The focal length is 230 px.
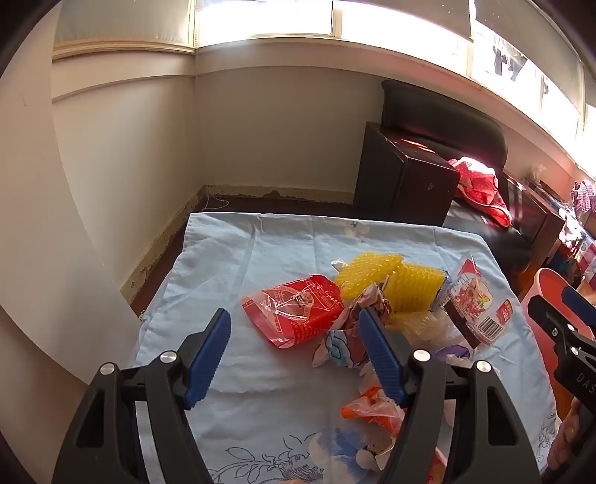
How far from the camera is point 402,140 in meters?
0.720

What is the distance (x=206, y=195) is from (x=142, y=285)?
766 millimetres

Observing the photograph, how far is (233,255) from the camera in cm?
29.2

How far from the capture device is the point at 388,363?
74 millimetres

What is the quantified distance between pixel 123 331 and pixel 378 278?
0.654m

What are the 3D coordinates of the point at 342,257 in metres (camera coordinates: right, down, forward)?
(0.061, 0.007, 0.302)

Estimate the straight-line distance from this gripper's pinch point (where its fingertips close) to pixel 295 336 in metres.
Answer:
0.056

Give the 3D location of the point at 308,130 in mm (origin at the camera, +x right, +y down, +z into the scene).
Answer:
(66, -662, 1120)

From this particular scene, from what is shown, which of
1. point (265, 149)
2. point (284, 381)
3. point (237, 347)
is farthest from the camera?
point (265, 149)

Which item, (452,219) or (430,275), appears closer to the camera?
(430,275)

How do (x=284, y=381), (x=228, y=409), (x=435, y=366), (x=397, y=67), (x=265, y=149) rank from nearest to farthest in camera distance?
1. (x=435, y=366)
2. (x=228, y=409)
3. (x=284, y=381)
4. (x=397, y=67)
5. (x=265, y=149)

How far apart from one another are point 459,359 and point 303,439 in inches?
5.80

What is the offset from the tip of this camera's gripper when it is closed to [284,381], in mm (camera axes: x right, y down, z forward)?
(-10, 77, 47)

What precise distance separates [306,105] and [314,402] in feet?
4.069

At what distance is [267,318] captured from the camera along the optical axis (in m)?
0.194

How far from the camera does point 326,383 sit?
0.177 metres

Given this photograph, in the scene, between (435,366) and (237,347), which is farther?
(237,347)

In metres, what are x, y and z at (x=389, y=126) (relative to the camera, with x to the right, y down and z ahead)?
(0.436, -0.591, 0.898)

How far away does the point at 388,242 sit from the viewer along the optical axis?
33.0 cm

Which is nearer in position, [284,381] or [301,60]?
[284,381]

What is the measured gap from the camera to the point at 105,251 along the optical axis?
623 millimetres

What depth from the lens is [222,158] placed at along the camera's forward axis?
1.254 m

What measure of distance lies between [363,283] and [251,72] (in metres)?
1.234

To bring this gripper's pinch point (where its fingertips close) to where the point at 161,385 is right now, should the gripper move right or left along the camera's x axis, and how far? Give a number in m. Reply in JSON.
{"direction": "left", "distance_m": 0.041}

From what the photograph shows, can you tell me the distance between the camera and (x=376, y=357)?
0.086 m

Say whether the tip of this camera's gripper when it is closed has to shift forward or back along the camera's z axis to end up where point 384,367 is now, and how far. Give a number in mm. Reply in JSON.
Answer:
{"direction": "back", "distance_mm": 54}

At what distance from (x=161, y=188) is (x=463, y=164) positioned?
134.9 centimetres
